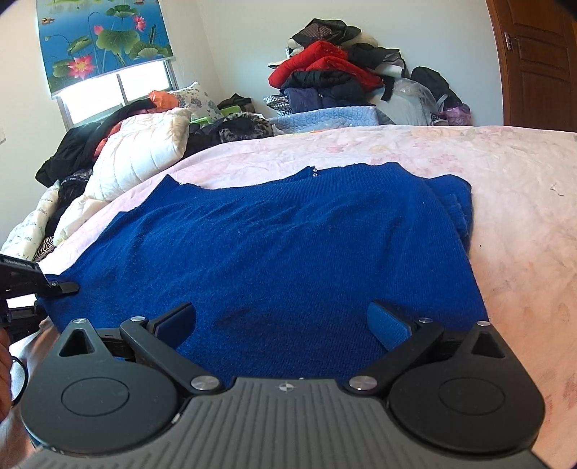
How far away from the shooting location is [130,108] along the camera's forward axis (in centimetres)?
72.7

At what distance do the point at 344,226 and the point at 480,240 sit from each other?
0.355 ft

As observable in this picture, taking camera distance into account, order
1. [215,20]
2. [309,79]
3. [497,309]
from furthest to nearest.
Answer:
[215,20] → [309,79] → [497,309]

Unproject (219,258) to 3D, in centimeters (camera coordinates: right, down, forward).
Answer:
(-4.9, 1.2, 19.9)

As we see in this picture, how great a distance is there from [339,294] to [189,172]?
1.392 ft

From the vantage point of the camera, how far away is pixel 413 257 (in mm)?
152

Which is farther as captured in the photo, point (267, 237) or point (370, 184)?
point (370, 184)

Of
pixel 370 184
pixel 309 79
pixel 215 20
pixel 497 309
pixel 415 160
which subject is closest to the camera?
pixel 497 309

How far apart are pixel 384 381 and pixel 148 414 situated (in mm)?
55

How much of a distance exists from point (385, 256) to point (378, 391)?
0.383ft

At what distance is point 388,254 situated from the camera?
16.1cm

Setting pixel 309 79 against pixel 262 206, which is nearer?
pixel 262 206

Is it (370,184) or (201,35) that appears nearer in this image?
(370,184)

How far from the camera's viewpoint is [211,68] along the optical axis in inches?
90.92

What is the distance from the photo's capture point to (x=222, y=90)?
2474 mm

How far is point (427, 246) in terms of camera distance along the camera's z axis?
0.154 meters

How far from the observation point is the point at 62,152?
0.708 meters

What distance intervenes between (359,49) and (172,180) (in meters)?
1.592

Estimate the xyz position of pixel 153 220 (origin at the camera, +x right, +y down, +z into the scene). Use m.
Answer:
(-0.160, -0.027, 0.300)

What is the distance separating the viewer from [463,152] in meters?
0.302

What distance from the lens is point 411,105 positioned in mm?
1350

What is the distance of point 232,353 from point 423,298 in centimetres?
10.2

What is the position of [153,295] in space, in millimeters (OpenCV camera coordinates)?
(-94, 38, 173)
